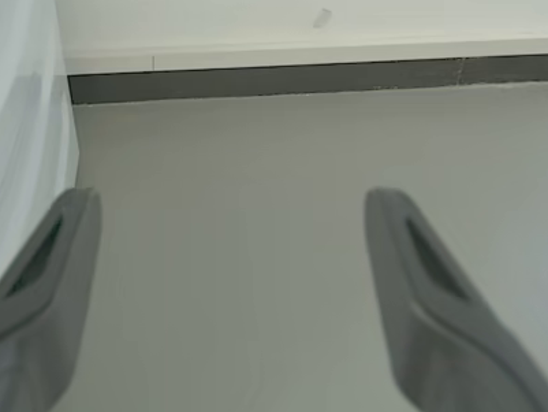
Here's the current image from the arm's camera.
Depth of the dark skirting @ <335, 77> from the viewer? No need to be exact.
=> 0.88 m
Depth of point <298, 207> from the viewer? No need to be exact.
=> 0.73 m
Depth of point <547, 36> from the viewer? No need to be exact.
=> 0.88 m
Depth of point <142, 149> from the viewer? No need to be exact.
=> 0.80 m
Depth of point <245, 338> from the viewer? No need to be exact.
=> 0.60 m
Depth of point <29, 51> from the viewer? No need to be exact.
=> 0.55 m
